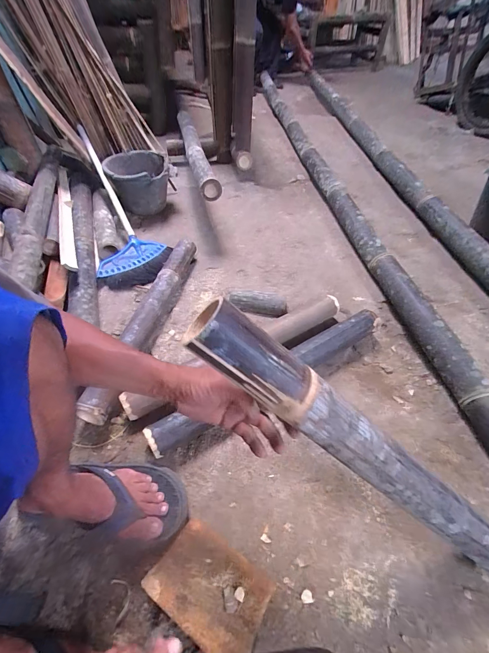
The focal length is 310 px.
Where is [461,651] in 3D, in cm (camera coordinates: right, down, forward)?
(30.9, 46.2, 43.8)

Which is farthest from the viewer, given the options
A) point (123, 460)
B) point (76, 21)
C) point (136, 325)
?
point (76, 21)

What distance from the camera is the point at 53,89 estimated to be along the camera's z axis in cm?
108.0

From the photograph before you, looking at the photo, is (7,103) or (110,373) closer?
(110,373)

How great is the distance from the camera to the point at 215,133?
1.59m

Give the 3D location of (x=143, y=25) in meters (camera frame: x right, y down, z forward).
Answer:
(-0.471, -1.405, 1.439)

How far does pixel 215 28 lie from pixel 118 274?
0.90 metres

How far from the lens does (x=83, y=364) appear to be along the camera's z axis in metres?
0.39

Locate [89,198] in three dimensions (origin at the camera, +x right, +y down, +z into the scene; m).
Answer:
(-0.565, -0.467, 1.123)

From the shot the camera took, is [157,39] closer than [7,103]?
No

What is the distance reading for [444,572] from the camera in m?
0.50

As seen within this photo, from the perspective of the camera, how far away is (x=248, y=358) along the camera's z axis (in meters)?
0.29

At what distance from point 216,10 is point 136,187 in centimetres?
59.4

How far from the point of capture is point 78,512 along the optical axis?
0.47m

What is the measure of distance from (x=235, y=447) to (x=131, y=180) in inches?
38.20

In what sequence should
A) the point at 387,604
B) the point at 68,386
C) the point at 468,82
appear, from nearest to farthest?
1. the point at 68,386
2. the point at 387,604
3. the point at 468,82

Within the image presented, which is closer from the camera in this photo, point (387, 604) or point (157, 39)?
point (387, 604)

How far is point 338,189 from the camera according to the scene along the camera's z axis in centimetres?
123.1

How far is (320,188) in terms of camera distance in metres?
1.35

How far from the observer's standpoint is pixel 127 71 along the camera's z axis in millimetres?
1629

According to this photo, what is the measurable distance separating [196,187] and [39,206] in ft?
2.10

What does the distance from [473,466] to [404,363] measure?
0.26m

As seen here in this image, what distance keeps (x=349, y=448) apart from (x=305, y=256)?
82.9cm
